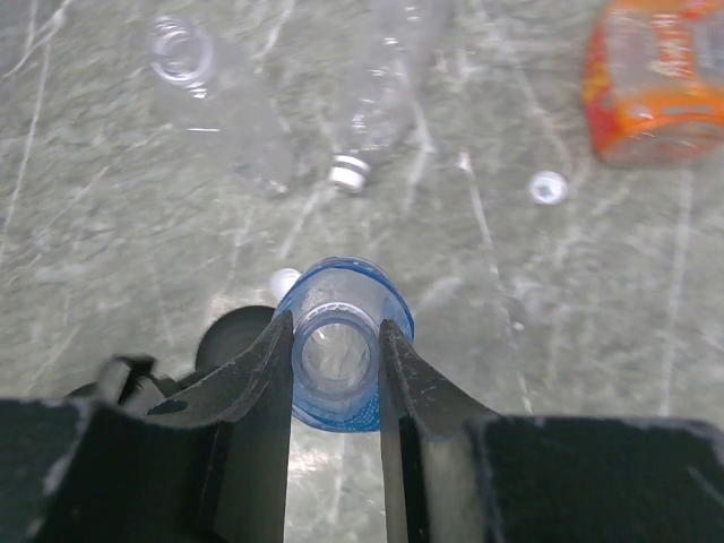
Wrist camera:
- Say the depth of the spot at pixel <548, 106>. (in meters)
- Around 0.427 meters
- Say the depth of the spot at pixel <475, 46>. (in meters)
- Around 0.435 meters
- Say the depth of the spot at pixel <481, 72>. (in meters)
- Around 0.432 meters
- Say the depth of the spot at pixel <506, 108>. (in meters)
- Around 0.428 meters
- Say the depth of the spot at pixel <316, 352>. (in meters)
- Around 0.139 meters
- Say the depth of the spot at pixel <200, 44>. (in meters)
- Around 0.232 meters
